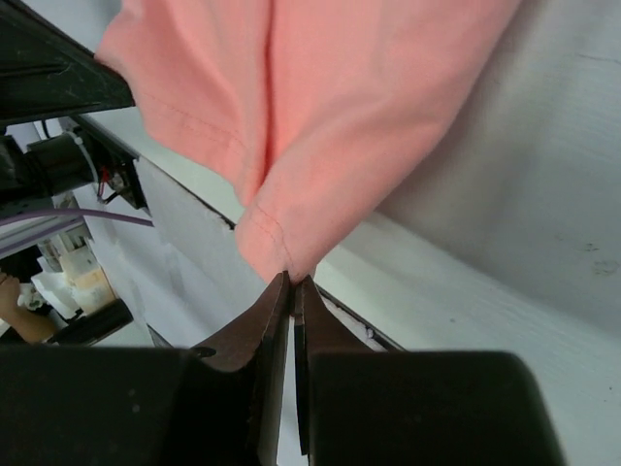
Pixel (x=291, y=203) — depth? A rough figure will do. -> approximately 140 mm
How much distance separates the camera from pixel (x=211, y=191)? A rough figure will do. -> approximately 287 mm
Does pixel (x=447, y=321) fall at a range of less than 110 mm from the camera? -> no
